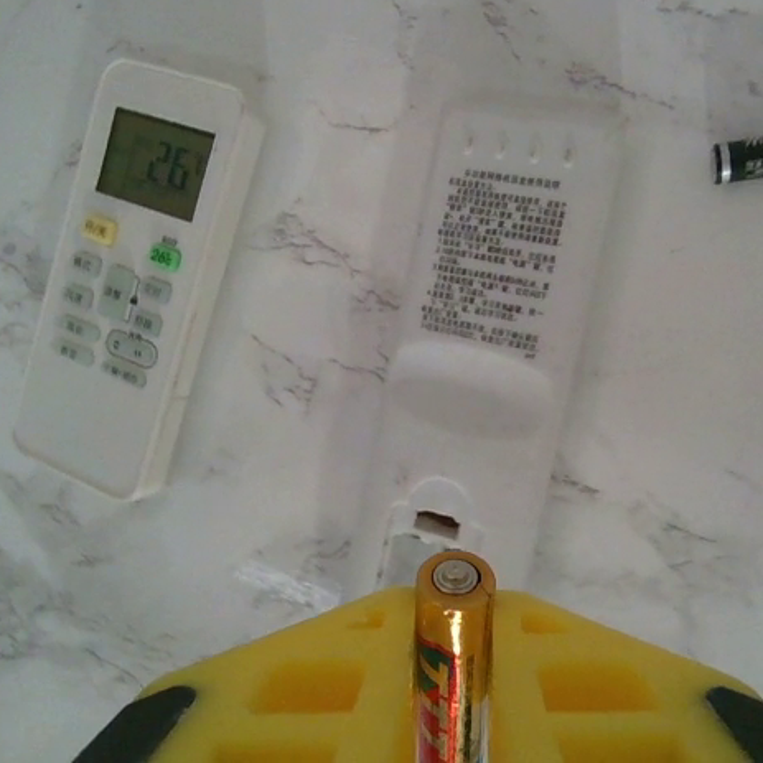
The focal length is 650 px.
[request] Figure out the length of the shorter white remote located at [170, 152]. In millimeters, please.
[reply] I'd say 129mm.
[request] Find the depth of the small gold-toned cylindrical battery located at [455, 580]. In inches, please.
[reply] It's 3.4in away.
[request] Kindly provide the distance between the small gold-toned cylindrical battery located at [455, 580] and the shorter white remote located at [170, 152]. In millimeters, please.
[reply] It comes to 165mm.
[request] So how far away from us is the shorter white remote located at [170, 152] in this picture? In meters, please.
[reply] The shorter white remote located at [170, 152] sits about 0.193m away.
